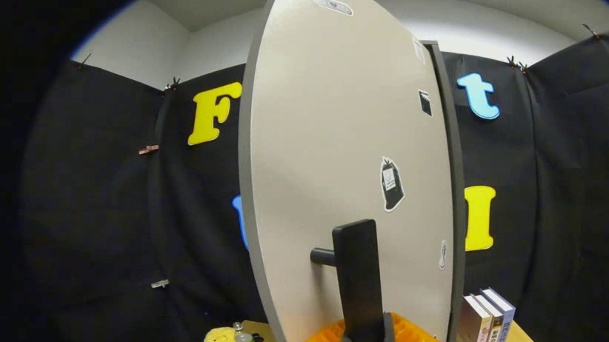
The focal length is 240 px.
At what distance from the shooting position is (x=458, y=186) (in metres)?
0.318

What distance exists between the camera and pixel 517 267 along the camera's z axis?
0.658 meters

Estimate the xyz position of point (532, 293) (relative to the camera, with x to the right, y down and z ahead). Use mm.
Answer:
(980, 595, 573)

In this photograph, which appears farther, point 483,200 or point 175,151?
point 175,151

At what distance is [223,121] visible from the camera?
37.77 inches

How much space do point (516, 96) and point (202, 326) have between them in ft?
6.069

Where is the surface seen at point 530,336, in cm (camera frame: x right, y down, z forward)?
(98.8, 85.0, 46.6)

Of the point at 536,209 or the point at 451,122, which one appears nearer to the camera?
the point at 451,122

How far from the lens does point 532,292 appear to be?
57.8cm

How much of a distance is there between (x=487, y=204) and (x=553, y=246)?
15.27 inches

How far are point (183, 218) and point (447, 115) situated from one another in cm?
98.2

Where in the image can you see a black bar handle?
(356, 285)

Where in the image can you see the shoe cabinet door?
(338, 158)

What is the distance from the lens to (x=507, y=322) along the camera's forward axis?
0.954 feet

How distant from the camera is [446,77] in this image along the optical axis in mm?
345

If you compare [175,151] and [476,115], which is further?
[175,151]

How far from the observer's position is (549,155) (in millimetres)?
624

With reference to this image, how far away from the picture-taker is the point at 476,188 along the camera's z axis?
75.5cm

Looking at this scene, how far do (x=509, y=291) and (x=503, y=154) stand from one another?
71.8 cm
